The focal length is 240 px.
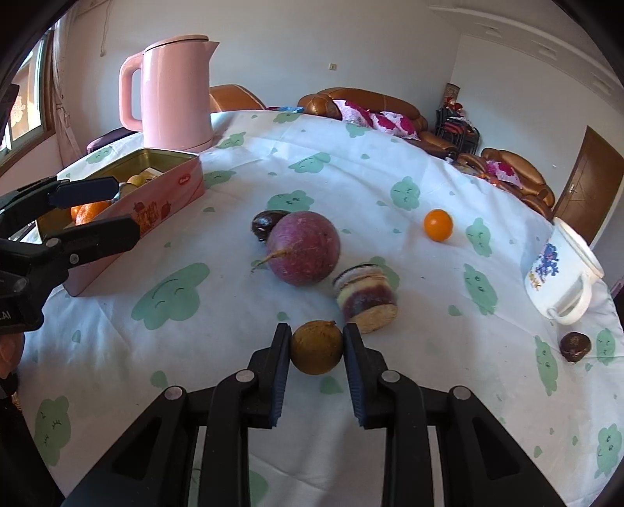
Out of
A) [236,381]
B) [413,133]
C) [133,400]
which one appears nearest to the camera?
[236,381]

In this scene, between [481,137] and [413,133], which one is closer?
[413,133]

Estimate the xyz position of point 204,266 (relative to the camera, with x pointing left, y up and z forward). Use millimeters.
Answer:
(87, 2, 174)

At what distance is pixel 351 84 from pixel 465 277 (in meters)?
3.159

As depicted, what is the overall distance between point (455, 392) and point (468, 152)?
4.265 meters

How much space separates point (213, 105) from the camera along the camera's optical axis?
104.6 centimetres

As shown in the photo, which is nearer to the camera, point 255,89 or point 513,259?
point 513,259

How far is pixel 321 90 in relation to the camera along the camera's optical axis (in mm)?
2244

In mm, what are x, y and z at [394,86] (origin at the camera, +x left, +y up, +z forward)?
(-1138, 2615, 2569)

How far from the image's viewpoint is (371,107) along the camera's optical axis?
2349 millimetres

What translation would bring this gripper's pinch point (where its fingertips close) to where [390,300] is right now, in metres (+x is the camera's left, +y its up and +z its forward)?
(-0.043, 0.018, 0.006)

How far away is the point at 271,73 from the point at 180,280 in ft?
8.844

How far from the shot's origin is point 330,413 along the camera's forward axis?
113 mm

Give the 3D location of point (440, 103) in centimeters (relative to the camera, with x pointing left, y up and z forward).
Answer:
(-226.1, 297.2, 309.0)

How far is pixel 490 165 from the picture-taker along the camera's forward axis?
2.343 meters

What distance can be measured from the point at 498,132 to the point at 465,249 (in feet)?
13.925

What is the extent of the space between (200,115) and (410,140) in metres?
2.726

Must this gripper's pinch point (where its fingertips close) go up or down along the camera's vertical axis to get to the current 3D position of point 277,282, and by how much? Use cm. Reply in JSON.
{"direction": "up", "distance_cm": 2.6}

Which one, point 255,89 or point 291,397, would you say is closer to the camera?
point 291,397

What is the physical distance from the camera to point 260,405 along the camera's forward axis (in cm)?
6.7

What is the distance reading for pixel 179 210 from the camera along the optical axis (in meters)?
0.226

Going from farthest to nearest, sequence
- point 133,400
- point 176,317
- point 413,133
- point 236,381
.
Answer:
point 413,133
point 176,317
point 133,400
point 236,381

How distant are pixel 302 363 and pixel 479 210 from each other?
321mm

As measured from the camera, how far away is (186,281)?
0.161m

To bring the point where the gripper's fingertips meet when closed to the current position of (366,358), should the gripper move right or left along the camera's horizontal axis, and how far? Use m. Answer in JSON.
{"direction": "right", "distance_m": 0.019}

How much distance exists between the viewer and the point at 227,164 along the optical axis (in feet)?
1.017

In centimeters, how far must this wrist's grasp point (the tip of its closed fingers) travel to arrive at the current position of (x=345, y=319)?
2.3
